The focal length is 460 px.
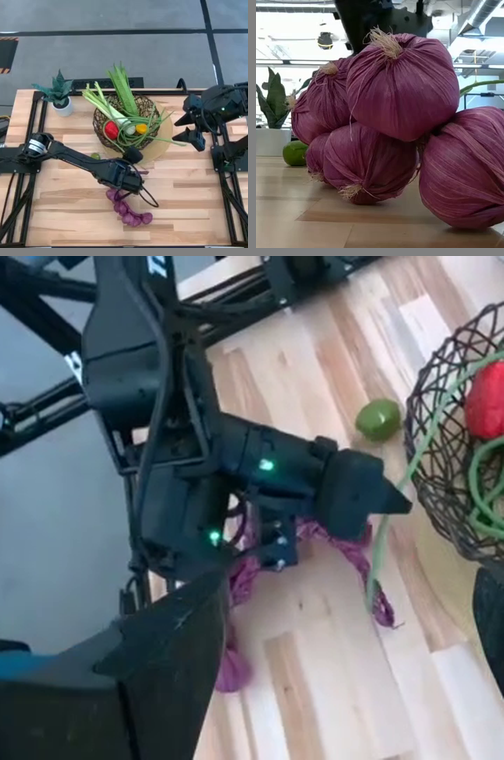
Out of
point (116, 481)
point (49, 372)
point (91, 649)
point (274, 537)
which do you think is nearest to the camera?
point (91, 649)

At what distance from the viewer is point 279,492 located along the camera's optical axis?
354mm

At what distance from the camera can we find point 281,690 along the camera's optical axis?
0.508 metres

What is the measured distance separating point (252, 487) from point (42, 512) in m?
2.227

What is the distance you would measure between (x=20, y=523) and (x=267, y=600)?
216.0 cm

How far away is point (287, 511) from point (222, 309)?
1.625 ft

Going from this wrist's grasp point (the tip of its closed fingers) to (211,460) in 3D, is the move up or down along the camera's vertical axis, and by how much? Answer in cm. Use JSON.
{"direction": "up", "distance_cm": 5.0}

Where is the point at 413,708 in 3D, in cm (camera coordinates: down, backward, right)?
(20.3, -43.9, 16.3)

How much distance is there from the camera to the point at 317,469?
13.80 inches

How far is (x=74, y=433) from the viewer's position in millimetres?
2450

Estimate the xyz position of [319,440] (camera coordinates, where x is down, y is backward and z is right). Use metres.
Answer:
(-0.054, -0.358, 0.055)

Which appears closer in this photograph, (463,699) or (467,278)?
(463,699)

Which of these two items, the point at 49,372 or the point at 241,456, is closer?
the point at 241,456

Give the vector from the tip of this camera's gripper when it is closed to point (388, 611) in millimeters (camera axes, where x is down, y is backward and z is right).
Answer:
(85, -338, 114)

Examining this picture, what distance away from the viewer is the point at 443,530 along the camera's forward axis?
0.401m

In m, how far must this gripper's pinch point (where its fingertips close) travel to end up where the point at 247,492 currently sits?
0.248

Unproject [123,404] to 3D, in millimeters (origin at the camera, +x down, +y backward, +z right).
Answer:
(-66, -298, -79)

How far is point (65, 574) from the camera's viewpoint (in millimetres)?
2114

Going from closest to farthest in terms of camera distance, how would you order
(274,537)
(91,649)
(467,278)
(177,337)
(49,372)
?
(91,649) < (177,337) < (274,537) < (467,278) < (49,372)

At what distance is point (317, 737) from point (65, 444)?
229.7cm

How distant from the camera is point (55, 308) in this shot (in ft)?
2.353

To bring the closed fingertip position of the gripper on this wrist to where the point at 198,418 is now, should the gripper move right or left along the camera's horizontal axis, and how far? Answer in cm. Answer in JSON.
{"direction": "left", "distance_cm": 5.7}

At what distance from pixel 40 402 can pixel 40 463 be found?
1759mm

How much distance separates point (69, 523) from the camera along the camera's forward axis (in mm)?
2222

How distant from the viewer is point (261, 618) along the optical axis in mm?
550

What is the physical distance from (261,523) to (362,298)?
459mm

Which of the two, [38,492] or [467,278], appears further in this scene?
[38,492]
